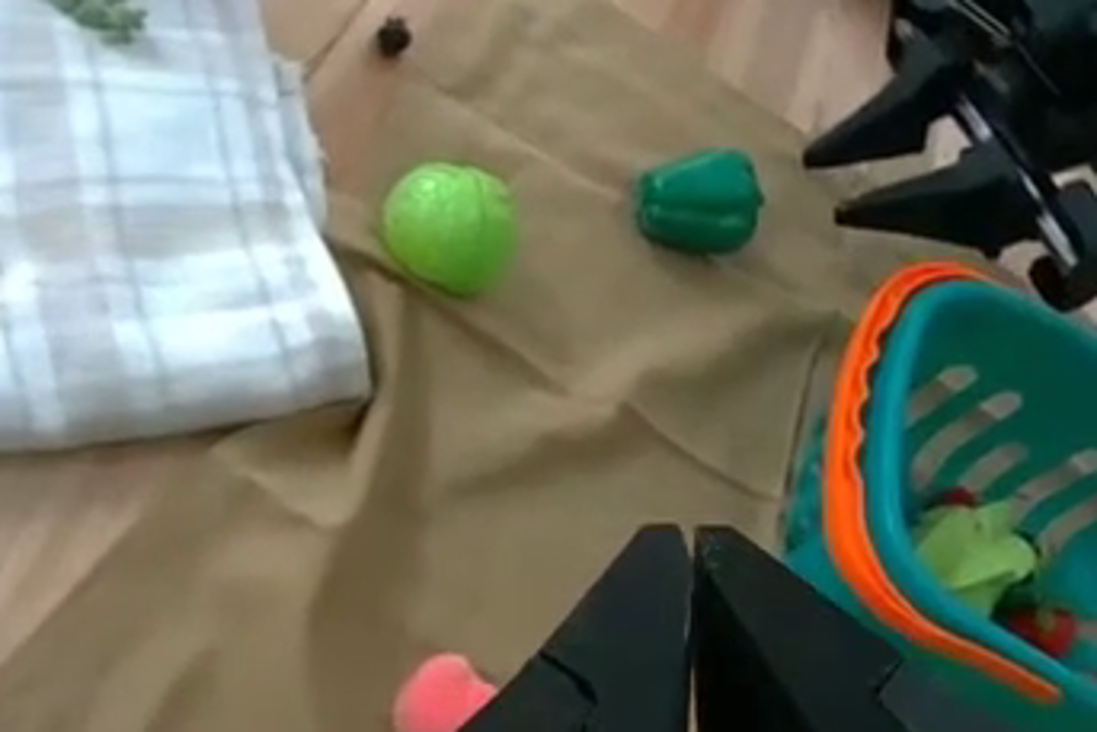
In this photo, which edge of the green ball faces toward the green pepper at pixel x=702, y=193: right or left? right
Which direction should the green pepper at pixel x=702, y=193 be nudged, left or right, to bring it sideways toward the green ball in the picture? left
